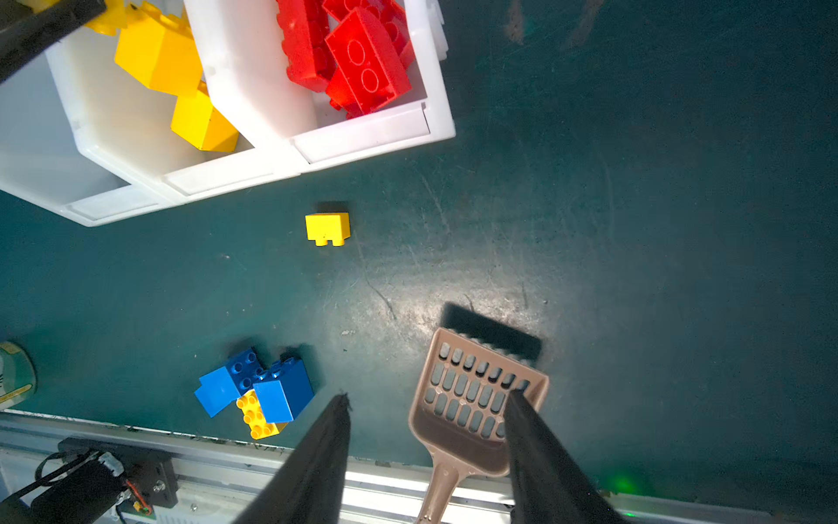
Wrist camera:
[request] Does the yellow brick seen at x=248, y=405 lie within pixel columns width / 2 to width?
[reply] no
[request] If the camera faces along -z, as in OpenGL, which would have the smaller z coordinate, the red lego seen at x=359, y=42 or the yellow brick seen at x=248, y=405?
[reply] the yellow brick
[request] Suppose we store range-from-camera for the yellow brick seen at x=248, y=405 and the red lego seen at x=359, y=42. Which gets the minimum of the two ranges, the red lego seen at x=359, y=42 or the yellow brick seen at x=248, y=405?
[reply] the red lego
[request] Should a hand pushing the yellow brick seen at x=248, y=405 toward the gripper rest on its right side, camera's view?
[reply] no
